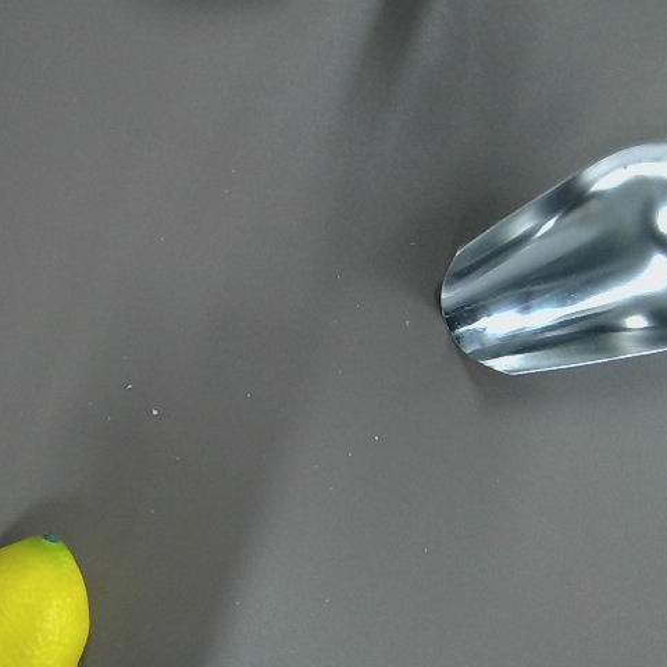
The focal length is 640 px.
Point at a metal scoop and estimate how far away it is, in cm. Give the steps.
Pixel: (574, 281)
Edges: (557, 184), (588, 362)
Span in the image = sqrt((588 - 557)**2 + (362 - 184)**2) = 181 px
True span ~ 9.0 cm
Depth = focal length * true span / span in the image = 640 * 9.0 / 181 = 31.8 cm
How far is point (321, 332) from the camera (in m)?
0.34
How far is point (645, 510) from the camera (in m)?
0.32
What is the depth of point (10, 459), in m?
0.35
